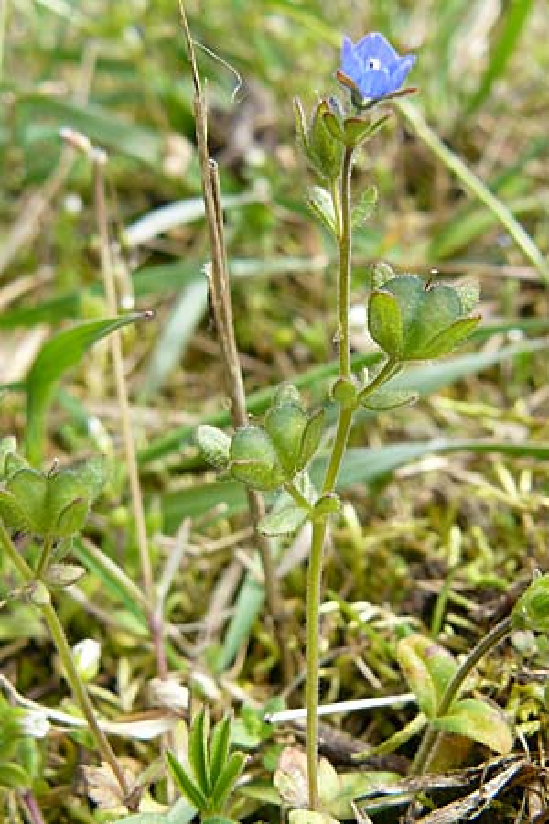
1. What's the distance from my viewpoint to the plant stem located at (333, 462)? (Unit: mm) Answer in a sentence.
The estimated depth of the plant stem located at (333, 462) from the camera is 147 millimeters.
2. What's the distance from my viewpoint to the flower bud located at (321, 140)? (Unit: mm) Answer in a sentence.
The estimated depth of the flower bud located at (321, 140) from the camera is 143 millimeters.
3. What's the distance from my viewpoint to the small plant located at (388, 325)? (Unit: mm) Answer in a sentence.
The estimated depth of the small plant located at (388, 325) from the camera is 141 millimeters.
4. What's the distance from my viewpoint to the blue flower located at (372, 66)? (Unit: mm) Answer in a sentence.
The estimated depth of the blue flower located at (372, 66) from the camera is 143 millimeters.
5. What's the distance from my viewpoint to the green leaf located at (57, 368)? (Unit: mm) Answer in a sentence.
The estimated depth of the green leaf located at (57, 368) from the camera is 197 millimeters.
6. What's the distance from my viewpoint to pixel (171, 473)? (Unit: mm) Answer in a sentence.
The estimated depth of pixel (171, 473) from the camera is 216 millimeters.
